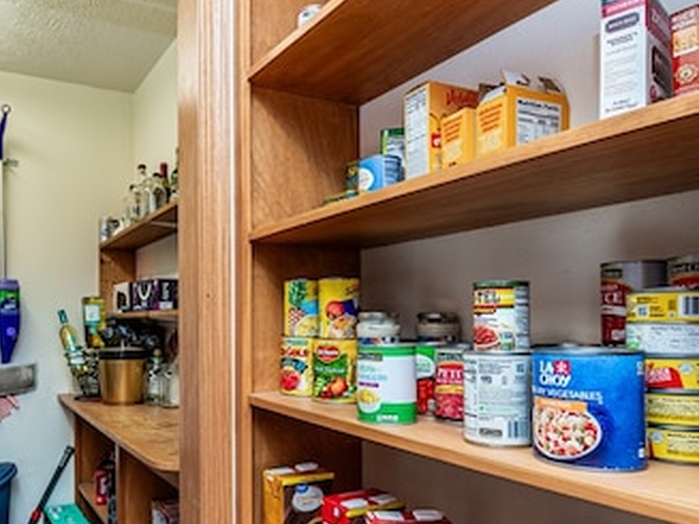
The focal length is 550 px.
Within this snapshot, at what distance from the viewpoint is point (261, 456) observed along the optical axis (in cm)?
107

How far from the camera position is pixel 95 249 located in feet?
8.58

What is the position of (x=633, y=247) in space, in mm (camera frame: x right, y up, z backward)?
(363, 16, -831)

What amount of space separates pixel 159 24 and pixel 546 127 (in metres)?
1.93

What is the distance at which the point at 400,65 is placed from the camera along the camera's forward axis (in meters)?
1.08

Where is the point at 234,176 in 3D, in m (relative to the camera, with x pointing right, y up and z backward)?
(-0.24, 0.17, -1.09)

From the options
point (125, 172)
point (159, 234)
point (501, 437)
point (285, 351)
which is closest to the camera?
point (501, 437)

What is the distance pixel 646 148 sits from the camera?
61 centimetres

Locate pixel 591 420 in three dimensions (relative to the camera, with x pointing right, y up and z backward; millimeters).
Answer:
(228, -159, -598)

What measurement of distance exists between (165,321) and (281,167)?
5.14 feet

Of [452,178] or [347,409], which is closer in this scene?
[452,178]

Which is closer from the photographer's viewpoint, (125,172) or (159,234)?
(159,234)

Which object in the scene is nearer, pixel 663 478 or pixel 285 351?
pixel 663 478

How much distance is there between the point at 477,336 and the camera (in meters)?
0.77

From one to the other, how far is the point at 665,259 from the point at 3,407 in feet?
8.42

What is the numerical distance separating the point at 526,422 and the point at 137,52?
234 cm

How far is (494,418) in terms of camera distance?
0.69m

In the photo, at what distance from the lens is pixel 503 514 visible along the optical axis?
94cm

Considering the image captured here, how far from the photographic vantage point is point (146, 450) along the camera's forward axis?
4.73 ft

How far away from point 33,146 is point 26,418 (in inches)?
51.7

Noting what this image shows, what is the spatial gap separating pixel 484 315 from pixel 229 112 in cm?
64

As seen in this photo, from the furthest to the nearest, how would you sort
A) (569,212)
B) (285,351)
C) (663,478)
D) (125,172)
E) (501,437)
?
(125,172), (285,351), (569,212), (501,437), (663,478)

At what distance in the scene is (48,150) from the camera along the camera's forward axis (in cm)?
250
